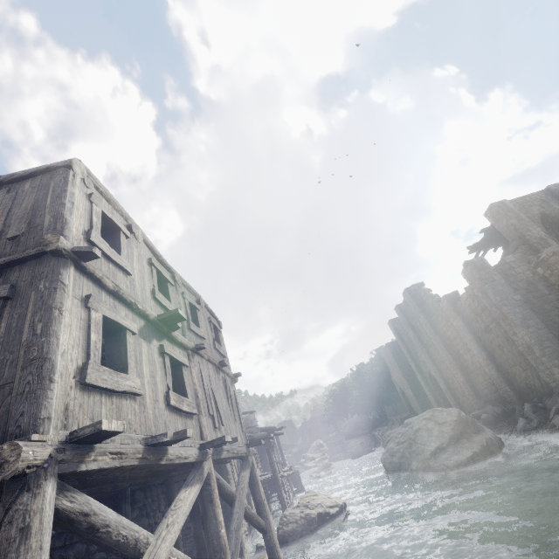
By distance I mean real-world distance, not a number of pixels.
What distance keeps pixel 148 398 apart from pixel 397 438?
2052 cm

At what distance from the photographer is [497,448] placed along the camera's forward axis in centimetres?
1441

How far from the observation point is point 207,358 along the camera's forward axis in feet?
30.8

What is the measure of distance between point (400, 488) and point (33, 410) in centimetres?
2122

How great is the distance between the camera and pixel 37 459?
107 inches

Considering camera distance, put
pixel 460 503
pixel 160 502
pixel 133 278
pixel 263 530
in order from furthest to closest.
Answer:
pixel 460 503 → pixel 263 530 → pixel 160 502 → pixel 133 278

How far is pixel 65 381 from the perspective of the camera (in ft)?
11.3

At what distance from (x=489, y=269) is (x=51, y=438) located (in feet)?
76.2

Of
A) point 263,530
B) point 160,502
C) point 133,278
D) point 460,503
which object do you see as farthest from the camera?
point 460,503

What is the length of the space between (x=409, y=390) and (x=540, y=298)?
2614 centimetres

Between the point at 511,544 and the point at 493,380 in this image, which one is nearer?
the point at 511,544

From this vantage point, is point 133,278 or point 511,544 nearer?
point 133,278

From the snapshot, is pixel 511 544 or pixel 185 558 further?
pixel 511 544

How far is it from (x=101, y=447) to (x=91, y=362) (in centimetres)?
112

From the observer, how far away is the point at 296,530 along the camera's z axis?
1223 cm

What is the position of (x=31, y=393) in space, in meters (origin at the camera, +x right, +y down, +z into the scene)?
(-2.75, 1.26, 3.09)

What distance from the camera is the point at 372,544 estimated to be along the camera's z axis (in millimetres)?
11312

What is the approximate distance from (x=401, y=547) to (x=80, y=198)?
15.1 m

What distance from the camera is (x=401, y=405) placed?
7550 cm

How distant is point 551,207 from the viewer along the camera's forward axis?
21125 mm

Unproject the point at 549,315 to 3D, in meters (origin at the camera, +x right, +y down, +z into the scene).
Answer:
(16.58, 2.22, 17.14)

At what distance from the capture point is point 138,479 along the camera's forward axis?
5613mm

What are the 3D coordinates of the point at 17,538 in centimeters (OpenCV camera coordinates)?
(-224, 221, 239)
